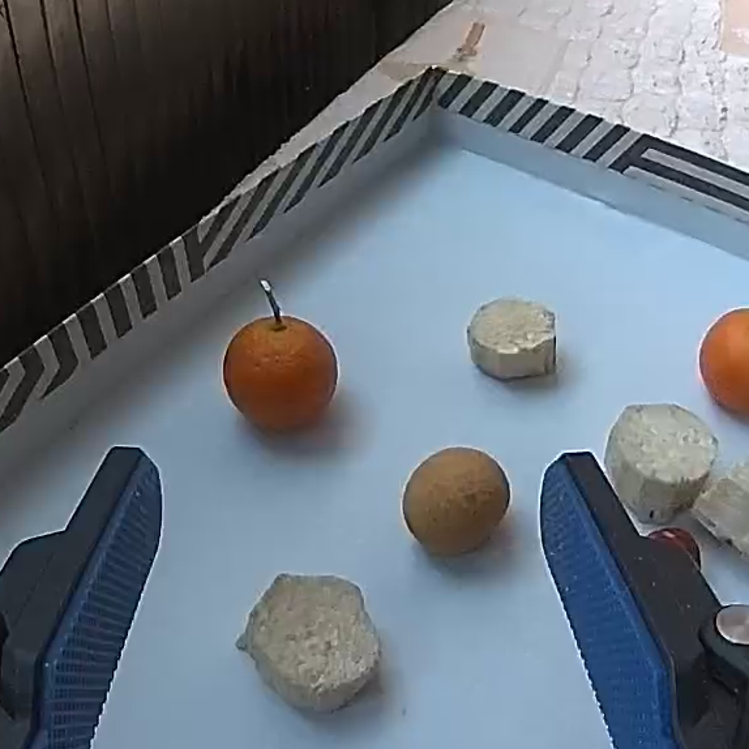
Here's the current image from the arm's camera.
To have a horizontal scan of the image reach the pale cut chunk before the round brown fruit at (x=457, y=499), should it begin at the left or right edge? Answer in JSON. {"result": "left"}
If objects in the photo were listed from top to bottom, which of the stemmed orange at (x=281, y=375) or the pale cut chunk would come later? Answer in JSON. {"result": "the pale cut chunk"}
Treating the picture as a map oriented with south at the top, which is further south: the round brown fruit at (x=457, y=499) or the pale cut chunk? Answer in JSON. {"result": "the round brown fruit"}
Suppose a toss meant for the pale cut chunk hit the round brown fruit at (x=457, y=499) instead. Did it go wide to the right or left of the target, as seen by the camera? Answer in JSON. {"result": "right"}
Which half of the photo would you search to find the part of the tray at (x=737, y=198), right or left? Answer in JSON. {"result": "right"}
